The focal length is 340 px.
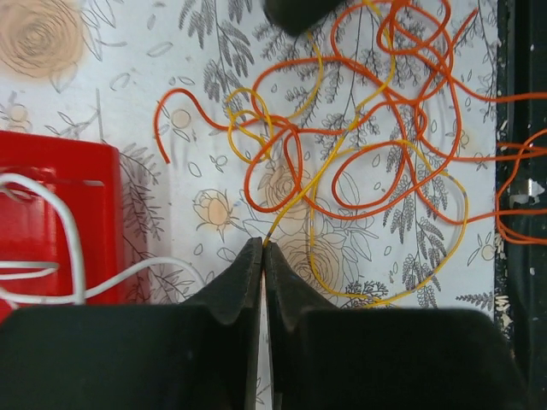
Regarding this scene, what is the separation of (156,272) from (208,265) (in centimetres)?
2.5

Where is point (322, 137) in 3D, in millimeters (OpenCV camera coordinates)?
(28, -36, 171)

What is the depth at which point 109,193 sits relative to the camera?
0.131 meters

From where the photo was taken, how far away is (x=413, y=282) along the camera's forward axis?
17.8 cm

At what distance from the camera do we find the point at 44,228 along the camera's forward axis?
0.116m

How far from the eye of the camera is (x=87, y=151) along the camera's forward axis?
124 millimetres

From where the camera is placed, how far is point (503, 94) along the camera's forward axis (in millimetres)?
182

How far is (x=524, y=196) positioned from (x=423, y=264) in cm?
7.4

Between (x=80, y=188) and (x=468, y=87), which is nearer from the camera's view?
(x=80, y=188)

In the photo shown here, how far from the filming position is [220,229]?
6.59 inches

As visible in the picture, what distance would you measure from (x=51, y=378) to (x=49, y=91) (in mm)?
168

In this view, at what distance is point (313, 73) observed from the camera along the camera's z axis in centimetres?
16.9

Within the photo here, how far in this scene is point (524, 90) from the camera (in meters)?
0.185

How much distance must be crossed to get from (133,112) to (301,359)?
155mm

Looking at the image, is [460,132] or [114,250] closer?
[114,250]

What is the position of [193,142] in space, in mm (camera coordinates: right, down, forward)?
(-36, -32, 164)

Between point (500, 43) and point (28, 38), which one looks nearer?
point (28, 38)
